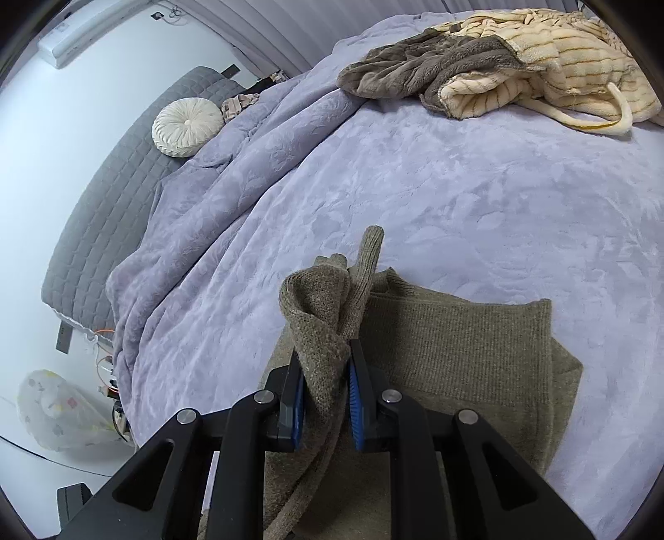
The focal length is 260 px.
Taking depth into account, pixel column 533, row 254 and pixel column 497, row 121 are 19.3 centimetres apart.
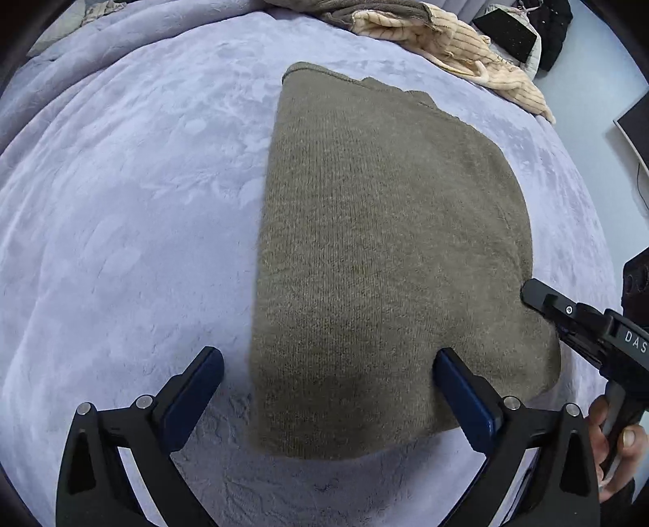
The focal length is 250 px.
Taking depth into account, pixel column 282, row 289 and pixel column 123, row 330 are 10.0 centimetres apart.
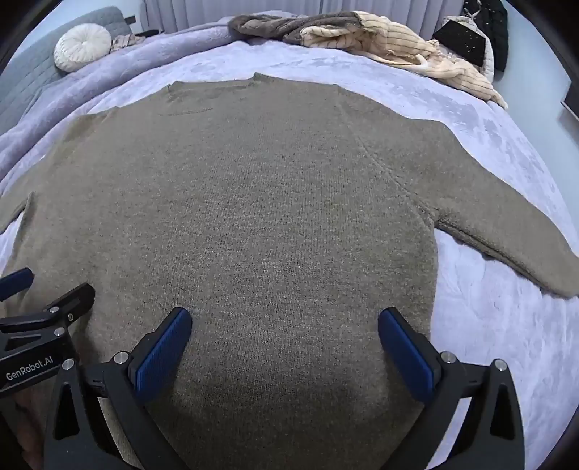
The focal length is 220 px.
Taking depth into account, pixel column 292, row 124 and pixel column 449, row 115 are 27.0 centimetres apart.
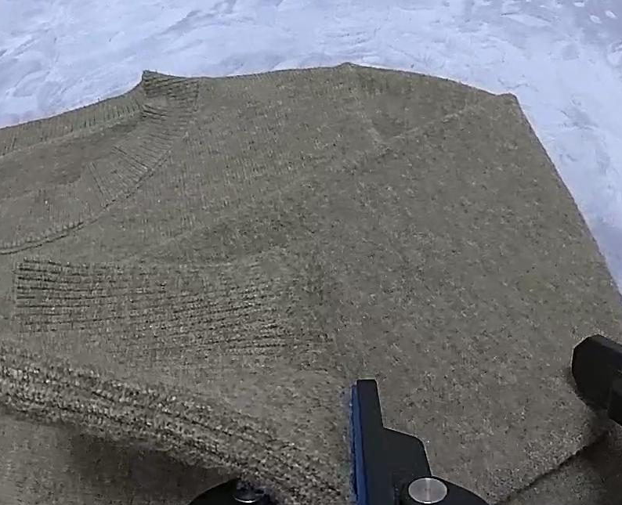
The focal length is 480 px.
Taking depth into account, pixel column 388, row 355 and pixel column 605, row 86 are 21.8 centimetres apart.
